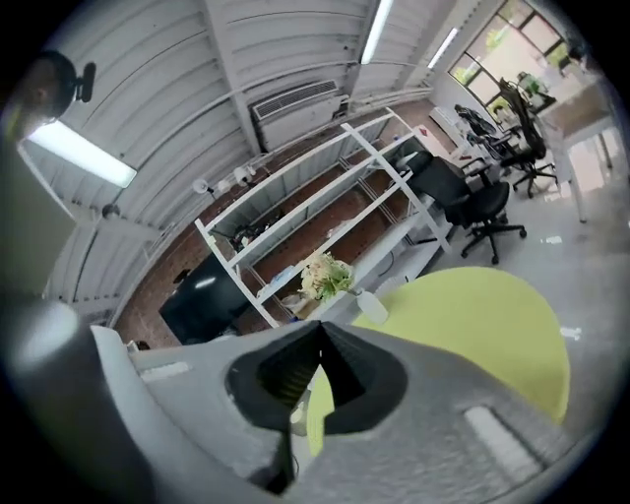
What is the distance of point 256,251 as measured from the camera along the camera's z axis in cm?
154.0

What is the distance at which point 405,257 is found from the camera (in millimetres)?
2010

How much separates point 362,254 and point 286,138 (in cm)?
214.1

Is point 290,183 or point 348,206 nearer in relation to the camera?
point 290,183

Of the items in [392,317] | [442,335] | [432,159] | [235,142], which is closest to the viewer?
[442,335]

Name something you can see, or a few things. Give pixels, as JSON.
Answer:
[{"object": "bench", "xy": [472, 334]}]

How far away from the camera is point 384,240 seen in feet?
5.97

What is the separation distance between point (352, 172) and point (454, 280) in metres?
1.50

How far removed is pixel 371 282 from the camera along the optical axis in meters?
2.15

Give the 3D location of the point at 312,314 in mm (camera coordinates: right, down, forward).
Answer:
(-54, 625, 1377)

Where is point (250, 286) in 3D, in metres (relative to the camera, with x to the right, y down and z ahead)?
(-0.934, 0.511, 1.930)

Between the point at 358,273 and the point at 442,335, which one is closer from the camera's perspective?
the point at 442,335

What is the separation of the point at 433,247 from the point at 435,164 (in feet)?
3.25

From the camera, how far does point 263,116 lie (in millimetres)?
1399

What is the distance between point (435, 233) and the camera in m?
1.62

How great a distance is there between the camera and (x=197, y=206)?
5.921ft

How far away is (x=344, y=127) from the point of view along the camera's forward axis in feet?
5.24

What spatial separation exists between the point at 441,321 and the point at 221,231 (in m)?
1.91
